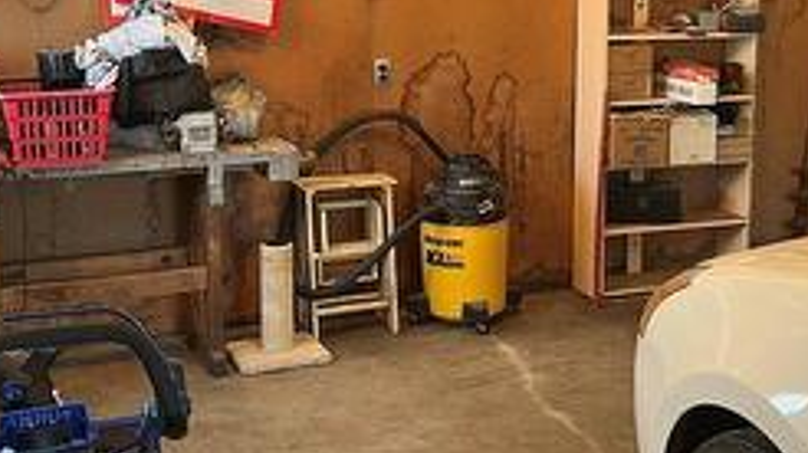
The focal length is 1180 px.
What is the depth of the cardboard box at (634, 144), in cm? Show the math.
Edges: (607, 140), (668, 140)
Physical size ≈ 26.9 cm
Size in the image = 668 - 607 = 61 px
Distance = focal length · physical size / size in the image = 1180 · 26.9 / 61 = 520.4 cm
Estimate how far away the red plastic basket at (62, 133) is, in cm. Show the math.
Edges: (4, 126), (112, 126)
Physical size ≈ 35.8 cm
Size in the image = 112 - 4 = 108 px
Distance = focal length · physical size / size in the image = 1180 · 35.8 / 108 = 391.1 cm
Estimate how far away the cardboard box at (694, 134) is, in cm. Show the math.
Edges: (694, 110), (694, 165)
Physical size ≈ 24.4 cm
Size in the image = 165 - 110 = 55 px
Distance = focal length · physical size / size in the image = 1180 · 24.4 / 55 = 523.5 cm
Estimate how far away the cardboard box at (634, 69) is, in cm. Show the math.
Edges: (631, 43), (631, 101)
Physical size ≈ 25.1 cm
Size in the image = 101 - 43 = 58 px
Distance = focal length · physical size / size in the image = 1180 · 25.1 / 58 = 510.7 cm
